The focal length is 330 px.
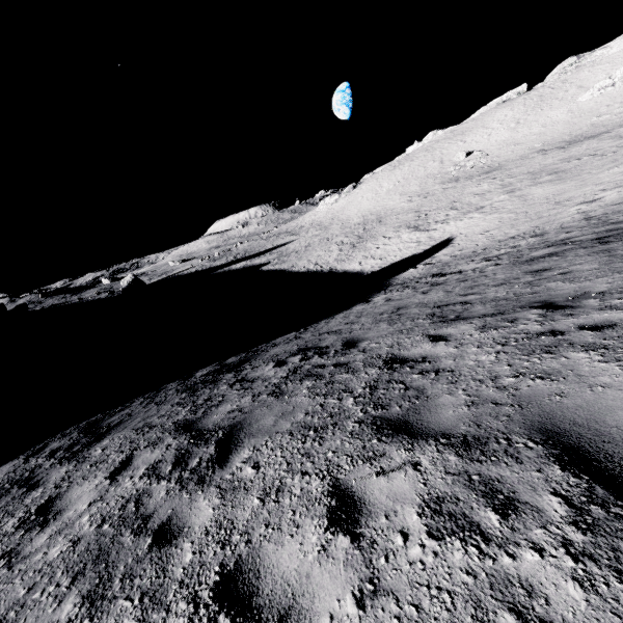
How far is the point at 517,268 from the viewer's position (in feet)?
35.0

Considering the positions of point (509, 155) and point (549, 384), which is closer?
point (549, 384)

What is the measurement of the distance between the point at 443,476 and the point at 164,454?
425 cm

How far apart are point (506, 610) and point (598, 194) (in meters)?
26.6

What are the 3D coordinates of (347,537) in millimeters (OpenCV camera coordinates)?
(284, 1787, 2631)

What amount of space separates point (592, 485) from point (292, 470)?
262cm

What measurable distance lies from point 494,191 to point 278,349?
122ft

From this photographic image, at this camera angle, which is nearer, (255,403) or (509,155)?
(255,403)

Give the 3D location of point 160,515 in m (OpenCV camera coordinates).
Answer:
(-1.71, 2.31, 3.80)

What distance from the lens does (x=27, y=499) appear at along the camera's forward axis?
17.7 feet

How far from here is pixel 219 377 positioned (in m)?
9.59

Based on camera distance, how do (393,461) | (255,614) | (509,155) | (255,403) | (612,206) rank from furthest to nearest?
(509,155), (612,206), (255,403), (393,461), (255,614)

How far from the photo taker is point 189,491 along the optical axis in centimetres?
405

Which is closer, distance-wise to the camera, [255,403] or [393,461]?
[393,461]

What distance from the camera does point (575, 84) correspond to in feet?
183

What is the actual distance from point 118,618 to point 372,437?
267 centimetres

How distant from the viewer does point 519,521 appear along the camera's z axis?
2.23 m

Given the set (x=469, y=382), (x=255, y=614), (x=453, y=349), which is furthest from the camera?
(x=453, y=349)

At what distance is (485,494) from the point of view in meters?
2.51

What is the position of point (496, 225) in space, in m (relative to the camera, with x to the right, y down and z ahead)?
(15.19, -7.01, 27.01)

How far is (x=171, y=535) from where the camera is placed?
3.44 metres

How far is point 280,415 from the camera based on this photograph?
5.16 m

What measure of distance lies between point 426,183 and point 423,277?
48.0 metres
